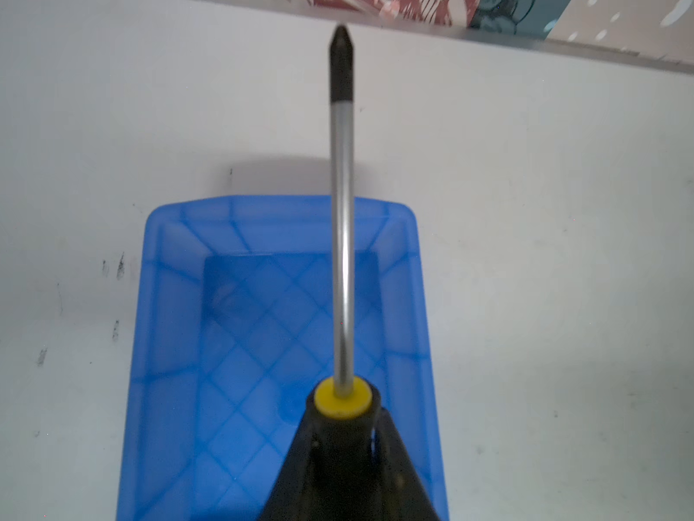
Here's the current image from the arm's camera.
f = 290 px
What depth would a depth sensor at the camera report for pixel x=411, y=334? Reply in plain English. -> Measured from the camera, pixel x=411, y=334 is 149 millimetres away.
Please estimate how far pixel x=90, y=215 lies from pixel x=123, y=287. Reply in plain English. -> The vector from pixel x=90, y=215 to pixel x=123, y=287 has a length of 52 millimetres.
Of the screwdriver at x=343, y=270 and the open blue bin at x=164, y=324, which one is farther from the camera? Reply in plain English. -> Of the open blue bin at x=164, y=324 and the screwdriver at x=343, y=270, the one with the larger depth is the open blue bin.
In terms of distance to the camera, which is greater: pixel x=243, y=121 or pixel x=123, y=287? Reply in plain English. -> Between pixel x=243, y=121 and pixel x=123, y=287, the more distant from the lens is pixel x=243, y=121.
Which of pixel x=28, y=181 or pixel x=341, y=189 is the shorter distance from the camera? Reply in plain English. -> Comparing pixel x=28, y=181 with pixel x=341, y=189, the nearer to the camera is pixel x=341, y=189.
For this image, is pixel x=474, y=390 less than 300 millimetres away from the camera? -> yep
How far away from the viewer does pixel x=90, y=215 sit? Reply in plain English. -> The depth at pixel x=90, y=215 is 191 millimetres.
